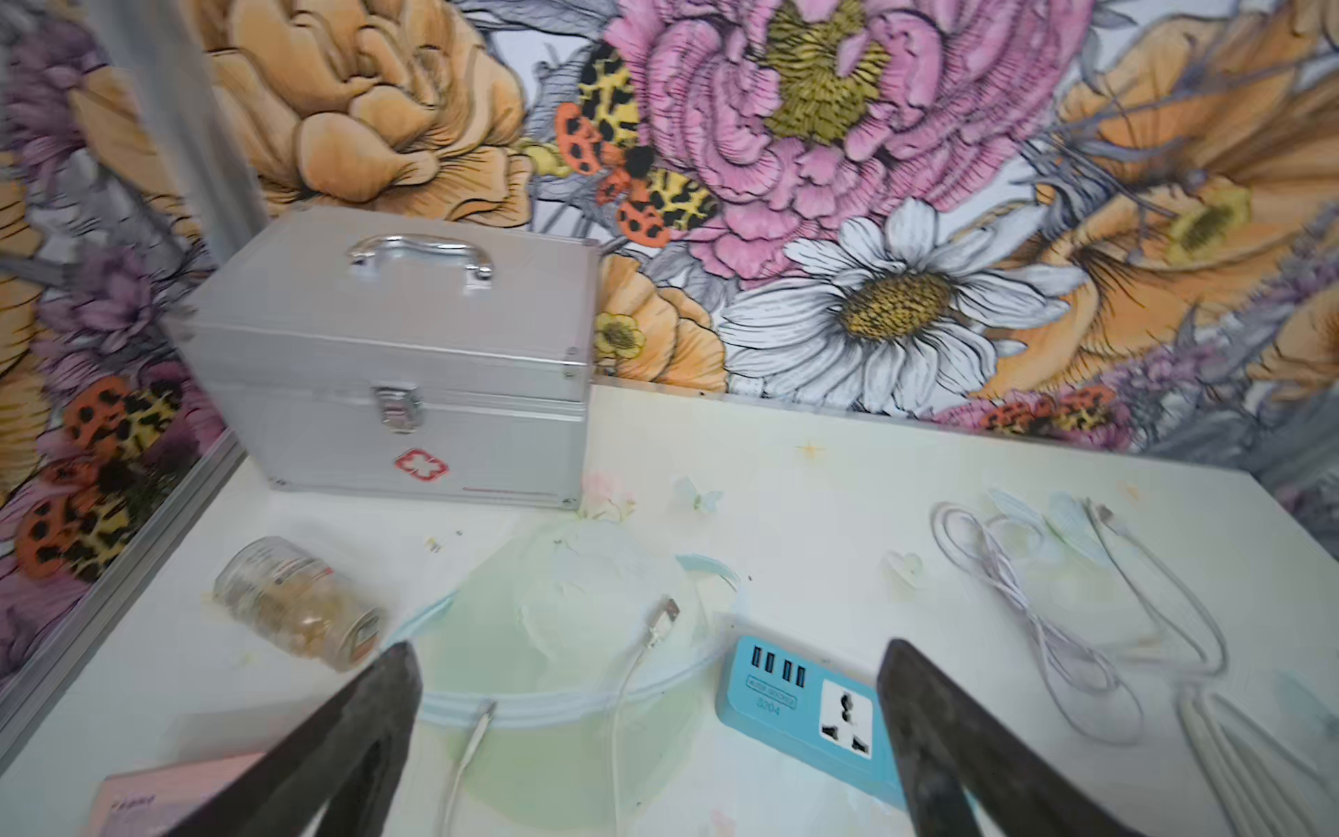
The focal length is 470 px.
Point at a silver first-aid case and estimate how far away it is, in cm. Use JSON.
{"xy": [383, 344], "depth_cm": 28.3}
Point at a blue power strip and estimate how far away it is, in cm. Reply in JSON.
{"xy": [792, 704], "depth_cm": 31.9}
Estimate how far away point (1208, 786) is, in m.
0.341
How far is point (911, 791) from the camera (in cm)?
8.6
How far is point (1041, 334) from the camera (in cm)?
49.6
